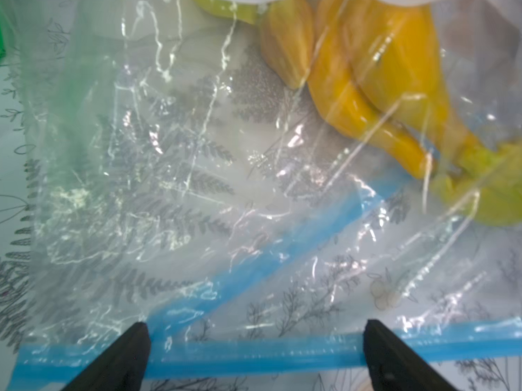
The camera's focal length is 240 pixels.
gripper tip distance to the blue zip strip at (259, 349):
0.019 m
